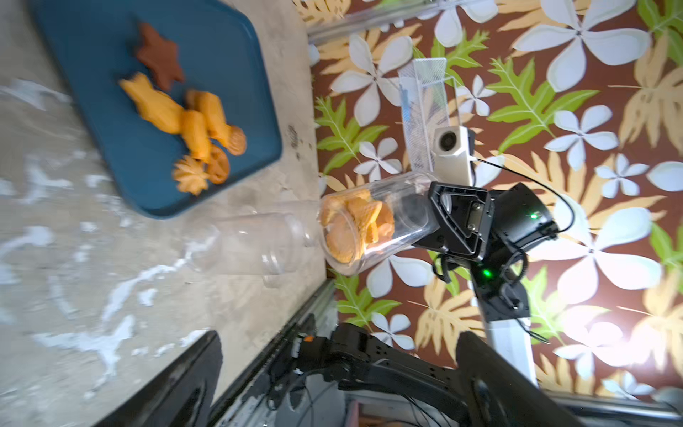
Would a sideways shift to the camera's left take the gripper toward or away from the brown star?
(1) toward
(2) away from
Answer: (1) toward
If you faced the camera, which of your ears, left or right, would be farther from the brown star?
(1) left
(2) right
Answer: (1) left
